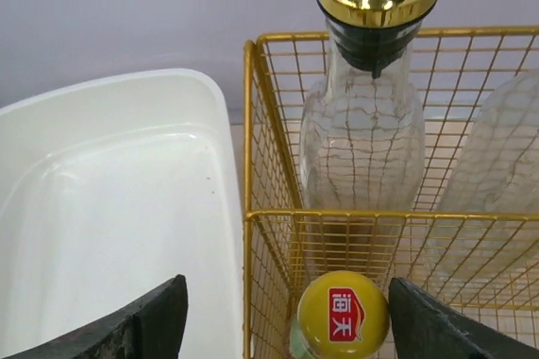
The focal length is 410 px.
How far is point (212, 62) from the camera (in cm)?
43.1
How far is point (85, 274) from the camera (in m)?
0.414
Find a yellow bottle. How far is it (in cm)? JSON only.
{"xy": [341, 320], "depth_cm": 13.6}
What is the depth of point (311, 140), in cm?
17.2
